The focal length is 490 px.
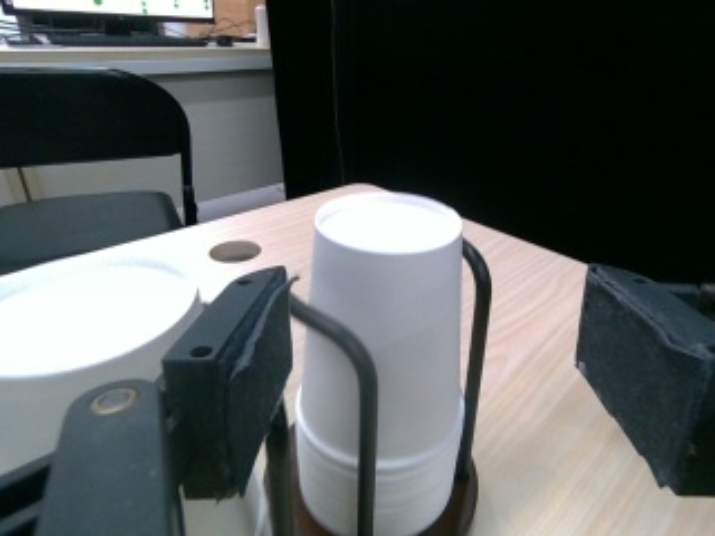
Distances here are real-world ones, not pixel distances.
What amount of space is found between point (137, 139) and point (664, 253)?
1.080 meters

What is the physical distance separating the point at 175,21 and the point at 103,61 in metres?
0.484

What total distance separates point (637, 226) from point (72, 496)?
1153mm

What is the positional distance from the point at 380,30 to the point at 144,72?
688 mm

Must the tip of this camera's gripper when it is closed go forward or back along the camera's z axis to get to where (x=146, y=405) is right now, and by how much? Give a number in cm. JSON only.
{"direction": "back", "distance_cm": 4.6}

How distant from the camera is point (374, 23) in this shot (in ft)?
4.550

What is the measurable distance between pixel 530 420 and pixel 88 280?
10.03 inches

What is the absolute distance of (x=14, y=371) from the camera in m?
0.101

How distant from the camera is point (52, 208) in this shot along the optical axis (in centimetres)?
116.7

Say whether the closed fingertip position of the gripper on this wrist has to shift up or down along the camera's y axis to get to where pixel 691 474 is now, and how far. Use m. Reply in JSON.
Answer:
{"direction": "down", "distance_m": 0.023}

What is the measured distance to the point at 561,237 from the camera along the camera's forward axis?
114.4 centimetres

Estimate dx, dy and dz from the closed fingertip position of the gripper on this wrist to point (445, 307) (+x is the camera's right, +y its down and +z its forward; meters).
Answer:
(0.015, 0.007, 0.062)

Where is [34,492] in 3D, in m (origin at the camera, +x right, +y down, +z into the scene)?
(-0.040, 0.028, 0.063)

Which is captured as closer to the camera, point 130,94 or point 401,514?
point 401,514

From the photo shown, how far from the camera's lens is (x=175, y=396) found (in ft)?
0.234

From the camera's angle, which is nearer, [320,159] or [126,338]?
[126,338]

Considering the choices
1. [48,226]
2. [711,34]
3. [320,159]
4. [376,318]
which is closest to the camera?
[376,318]

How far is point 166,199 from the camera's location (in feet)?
4.108

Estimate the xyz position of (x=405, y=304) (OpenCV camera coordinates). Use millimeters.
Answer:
(17, 13, 165)

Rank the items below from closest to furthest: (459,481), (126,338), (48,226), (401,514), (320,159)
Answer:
(126,338)
(401,514)
(459,481)
(48,226)
(320,159)

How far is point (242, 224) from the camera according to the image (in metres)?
0.549

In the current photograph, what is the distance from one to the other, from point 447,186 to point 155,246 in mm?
999

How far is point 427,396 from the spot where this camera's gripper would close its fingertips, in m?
0.086

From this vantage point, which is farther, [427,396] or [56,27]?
[56,27]

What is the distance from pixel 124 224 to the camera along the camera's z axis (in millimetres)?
1104

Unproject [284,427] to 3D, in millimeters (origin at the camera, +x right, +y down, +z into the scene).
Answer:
(-19, 42, 128)

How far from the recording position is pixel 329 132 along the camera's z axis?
153.7 cm
